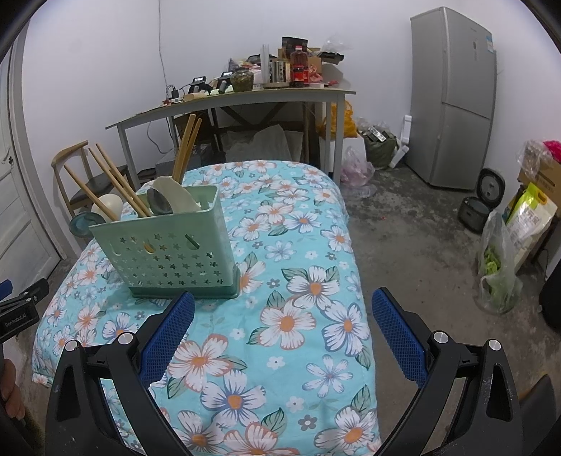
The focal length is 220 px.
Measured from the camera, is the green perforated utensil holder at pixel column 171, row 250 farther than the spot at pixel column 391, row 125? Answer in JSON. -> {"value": false}
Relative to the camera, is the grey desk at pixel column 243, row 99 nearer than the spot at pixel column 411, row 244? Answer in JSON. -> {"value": true}
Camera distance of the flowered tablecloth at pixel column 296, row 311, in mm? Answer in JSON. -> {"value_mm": 257}
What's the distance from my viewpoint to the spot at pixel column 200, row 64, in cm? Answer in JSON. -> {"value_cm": 165.0}
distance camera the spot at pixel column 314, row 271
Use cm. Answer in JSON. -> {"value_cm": 30.6}
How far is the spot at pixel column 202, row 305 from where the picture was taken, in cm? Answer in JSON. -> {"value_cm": 27.4}
